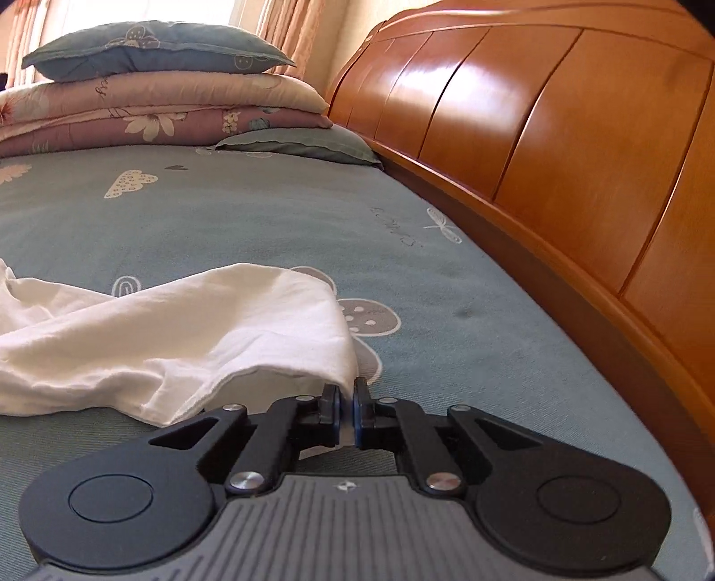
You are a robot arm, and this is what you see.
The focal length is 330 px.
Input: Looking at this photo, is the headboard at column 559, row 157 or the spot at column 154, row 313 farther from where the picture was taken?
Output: The headboard at column 559, row 157
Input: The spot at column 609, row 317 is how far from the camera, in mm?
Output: Approximately 275 millimeters
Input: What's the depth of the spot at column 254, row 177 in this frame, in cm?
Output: Approximately 51.0 centimeters
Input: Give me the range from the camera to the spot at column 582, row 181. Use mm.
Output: Approximately 328 millimeters
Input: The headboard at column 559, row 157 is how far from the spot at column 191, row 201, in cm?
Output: Approximately 49.8 centimeters
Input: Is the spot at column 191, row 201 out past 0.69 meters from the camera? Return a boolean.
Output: False
